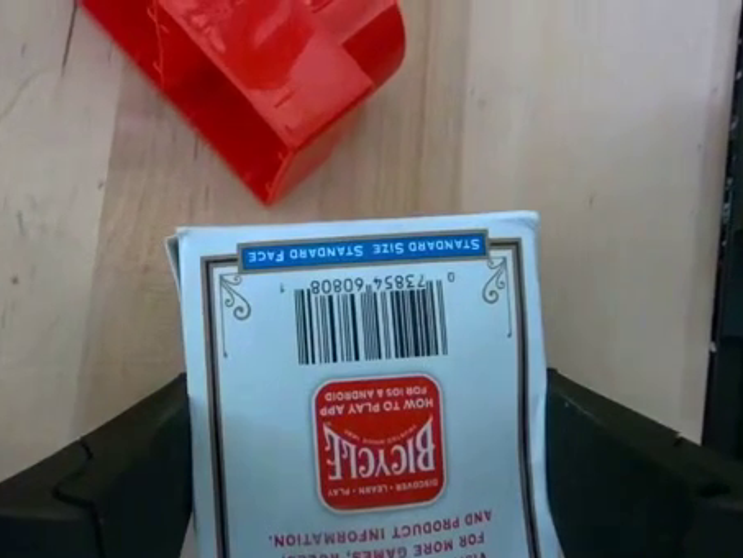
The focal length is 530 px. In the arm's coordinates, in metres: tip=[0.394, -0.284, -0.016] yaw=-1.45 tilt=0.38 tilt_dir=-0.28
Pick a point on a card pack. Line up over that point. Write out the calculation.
Card pack: at (371, 411)
Spot straight below the gripper: (358, 392)
Error right in the image ≈ -0.004 m
Error up in the image ≈ 0.001 m
Image right, in the arm's axes = (cos(yaw), sin(yaw)) = (cos(-1.45), sin(-1.45)) = (0.121, -0.993)
Image up, in the arm's axes = (-sin(yaw), cos(yaw)) = (0.993, 0.121)
Move = error right × image right + error up × image up = -0.004 × (0.121, -0.993) + 0.001 × (0.993, 0.121) = (0.001, 0.004) m
Goal = tip + move = (0.394, -0.284) + (0.001, 0.004) = (0.395, -0.280) m
Length of the move = √(0.001² + 0.004²) = 0.004 m
Lined up before moving (within 0.02 m)? 0.004 < 0.02, so yes
